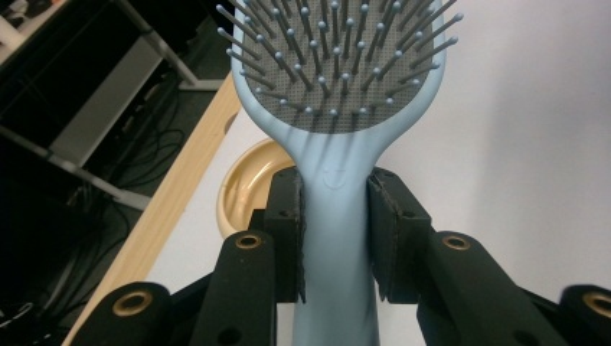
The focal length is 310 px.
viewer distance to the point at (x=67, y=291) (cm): 140.5
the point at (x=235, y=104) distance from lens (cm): 48.9
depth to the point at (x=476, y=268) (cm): 6.1
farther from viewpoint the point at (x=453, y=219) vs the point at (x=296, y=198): point at (x=453, y=219)
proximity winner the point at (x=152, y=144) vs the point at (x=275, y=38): point at (x=275, y=38)
